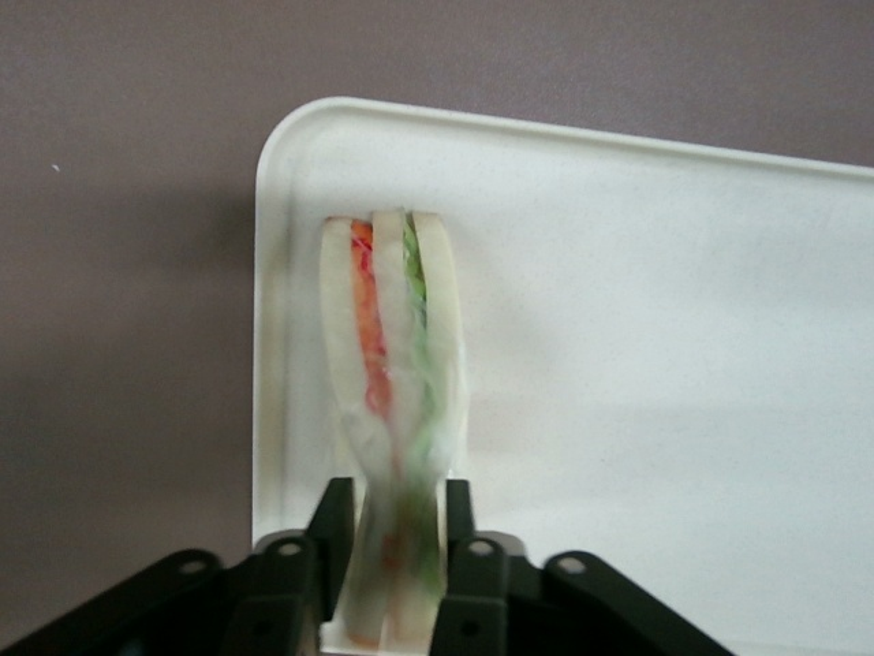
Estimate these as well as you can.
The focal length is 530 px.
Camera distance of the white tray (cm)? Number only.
23.5

